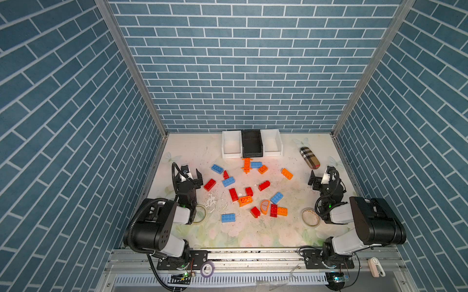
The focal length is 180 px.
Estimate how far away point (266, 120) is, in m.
1.191
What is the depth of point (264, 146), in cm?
106.3
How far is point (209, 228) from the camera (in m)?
0.840
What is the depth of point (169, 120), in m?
1.190
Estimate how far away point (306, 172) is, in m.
1.042
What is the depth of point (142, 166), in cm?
101.0
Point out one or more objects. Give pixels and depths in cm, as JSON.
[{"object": "small red lego piece", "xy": [226, 176], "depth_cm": 98.1}, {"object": "small red lego", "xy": [248, 191], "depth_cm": 93.4}, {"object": "red lego", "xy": [265, 185], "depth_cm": 96.3}, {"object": "orange lego", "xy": [283, 211], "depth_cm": 87.0}, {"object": "black middle bin", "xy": [251, 139], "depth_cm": 119.6}, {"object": "red lego beside arch", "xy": [273, 212], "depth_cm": 86.9}]
